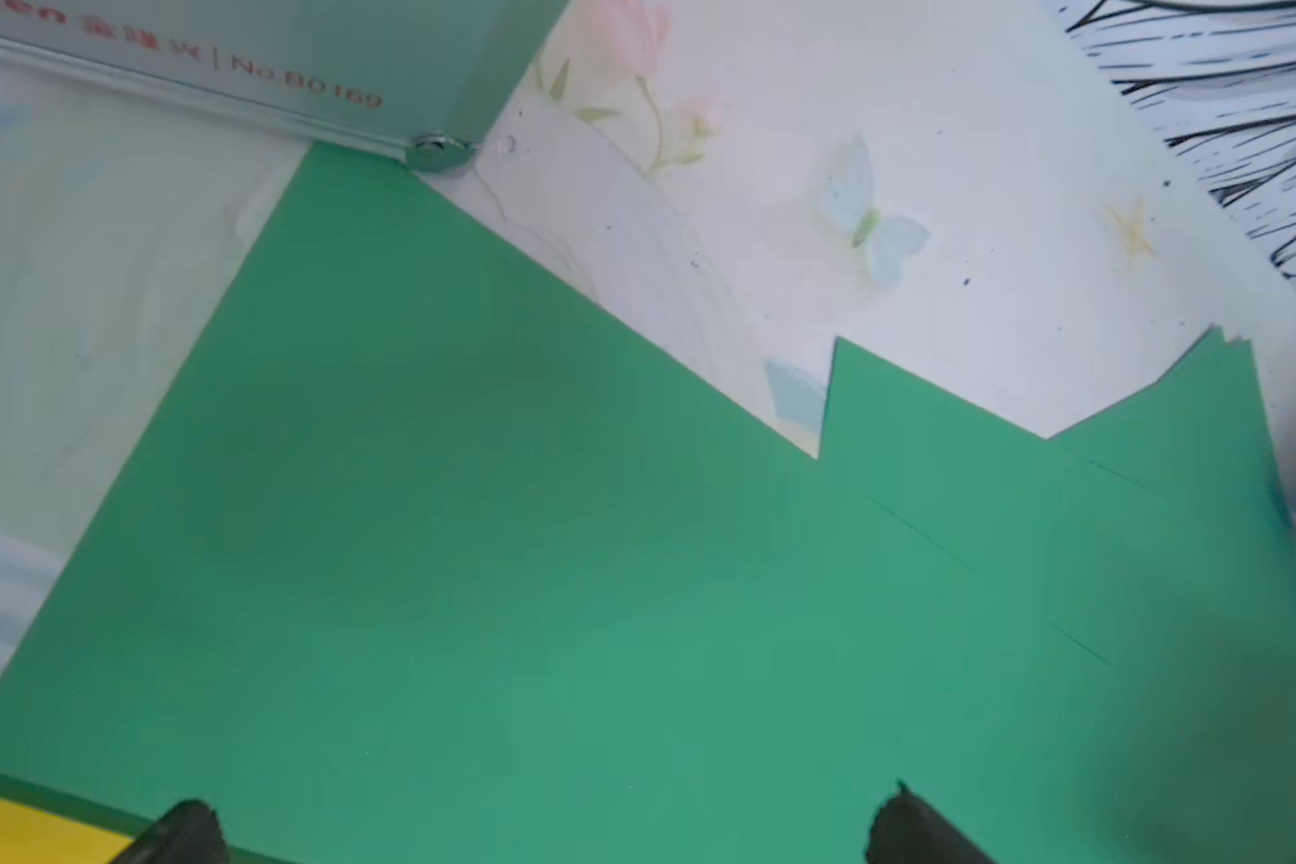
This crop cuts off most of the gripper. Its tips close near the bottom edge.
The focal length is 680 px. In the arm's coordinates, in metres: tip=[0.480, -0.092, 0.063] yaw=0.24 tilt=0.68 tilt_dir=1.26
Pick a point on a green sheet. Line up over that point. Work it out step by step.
Green sheet: at (546, 660)
Spot straight below the gripper: (459, 739)
Offset right in the image: about 0.020 m
Offset up in the image: about 0.014 m
Image right, in the arm's axes = (cos(yaw), sin(yaw)) = (cos(0.24), sin(0.24)) = (0.971, 0.238)
Image up, in the arm's axes = (-sin(yaw), cos(yaw)) = (-0.238, 0.971)
Move = offset right * image right + offset up * image up = 0.020 * (0.971, 0.238) + 0.014 * (-0.238, 0.971) = (0.016, 0.018) m
Goal = tip + move = (0.480, -0.092) + (0.016, 0.018) = (0.496, -0.074) m
Distance to move = sqrt(0.016^2 + 0.018^2) = 0.024 m
Lined up to begin with (within 0.02 m)? 0.024 >= 0.02, so no
